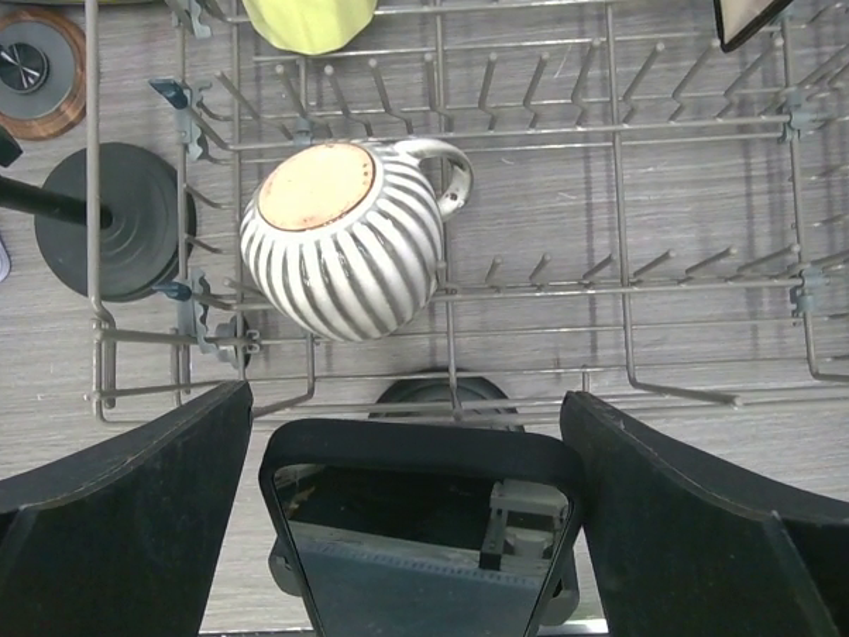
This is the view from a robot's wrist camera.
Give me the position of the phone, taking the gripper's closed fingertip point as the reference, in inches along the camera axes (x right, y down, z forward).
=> (0.2, 1.7, -0.3)
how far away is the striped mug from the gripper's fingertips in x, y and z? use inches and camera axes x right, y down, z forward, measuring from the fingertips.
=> (-1.1, -2.4, 3.6)
